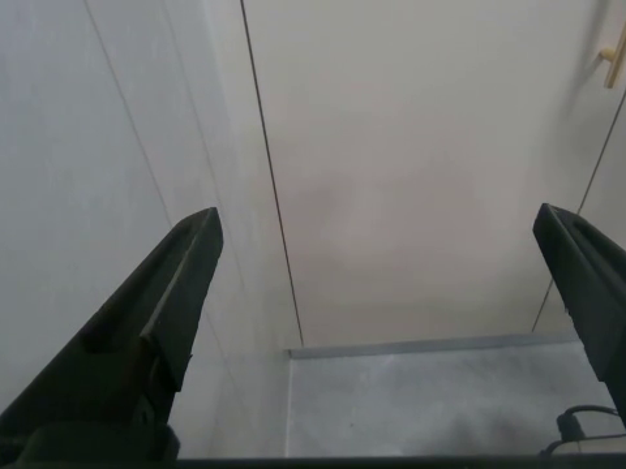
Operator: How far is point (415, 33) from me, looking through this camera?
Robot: That's 0.385 m.
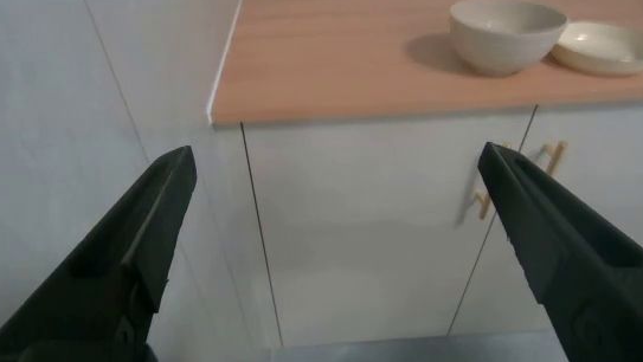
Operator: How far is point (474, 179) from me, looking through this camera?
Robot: That's 0.589 m.
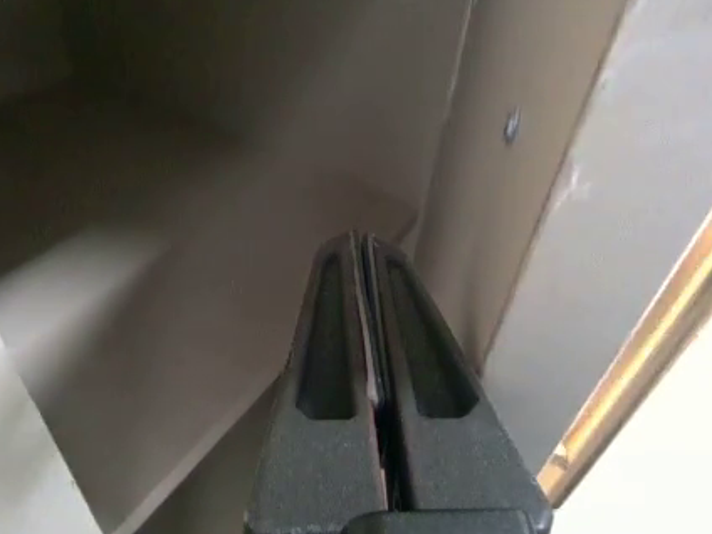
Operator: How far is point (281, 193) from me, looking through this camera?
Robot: That's 0.495 m.
